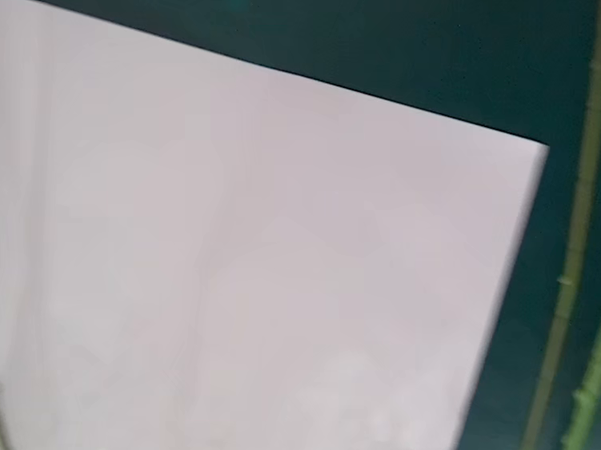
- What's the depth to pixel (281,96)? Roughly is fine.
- Around 26 cm.
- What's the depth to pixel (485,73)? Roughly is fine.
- Around 22 cm.
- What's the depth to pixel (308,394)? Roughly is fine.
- Around 26 cm.
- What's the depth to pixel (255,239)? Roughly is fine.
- Around 27 cm.
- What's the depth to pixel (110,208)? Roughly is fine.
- Around 31 cm.
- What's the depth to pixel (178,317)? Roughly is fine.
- Around 29 cm.
